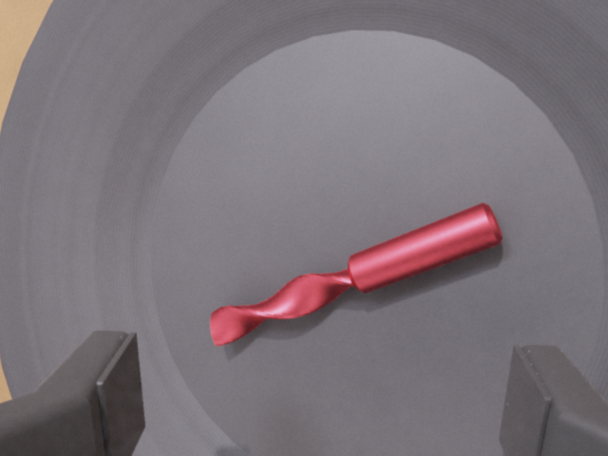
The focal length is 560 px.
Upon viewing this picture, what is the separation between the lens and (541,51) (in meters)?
0.122

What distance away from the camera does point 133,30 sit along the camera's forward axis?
0.510 ft

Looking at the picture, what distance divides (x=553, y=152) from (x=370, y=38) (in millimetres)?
53

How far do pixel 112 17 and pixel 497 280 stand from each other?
12.4 cm

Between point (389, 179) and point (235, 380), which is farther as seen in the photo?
point (235, 380)

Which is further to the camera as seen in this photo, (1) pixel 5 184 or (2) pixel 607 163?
(1) pixel 5 184

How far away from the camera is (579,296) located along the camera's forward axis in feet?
0.406

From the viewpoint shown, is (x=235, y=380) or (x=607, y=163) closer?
(x=607, y=163)

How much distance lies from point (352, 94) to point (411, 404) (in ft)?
0.263

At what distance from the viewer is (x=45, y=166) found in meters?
0.167

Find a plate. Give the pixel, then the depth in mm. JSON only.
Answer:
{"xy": [343, 158], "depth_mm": 144}

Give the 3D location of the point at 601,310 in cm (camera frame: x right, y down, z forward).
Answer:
(6.6, 1.8, 12.2)

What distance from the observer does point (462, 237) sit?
123 millimetres

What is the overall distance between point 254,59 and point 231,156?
0.027 metres

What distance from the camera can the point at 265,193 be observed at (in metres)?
0.153

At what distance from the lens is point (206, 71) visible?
0.156m

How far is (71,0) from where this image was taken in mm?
154

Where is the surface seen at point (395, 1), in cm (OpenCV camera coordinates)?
(2.2, -5.5, 13.4)
